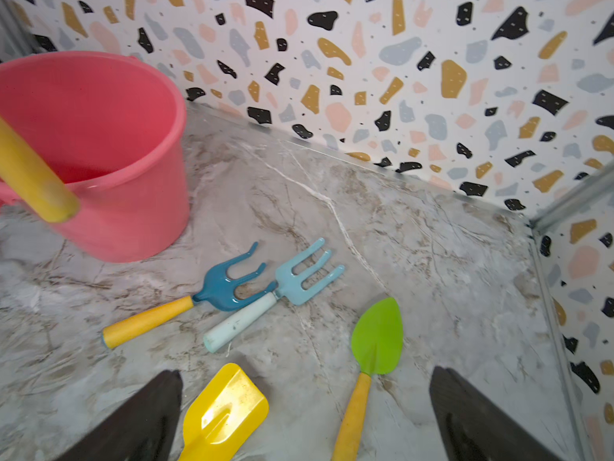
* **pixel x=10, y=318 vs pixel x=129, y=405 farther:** pixel x=10, y=318
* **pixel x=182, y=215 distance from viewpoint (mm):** 394
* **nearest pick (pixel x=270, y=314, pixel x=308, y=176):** pixel x=270, y=314
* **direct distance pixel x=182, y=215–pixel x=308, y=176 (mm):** 242
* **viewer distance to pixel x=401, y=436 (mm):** 332
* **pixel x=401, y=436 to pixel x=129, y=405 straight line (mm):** 364
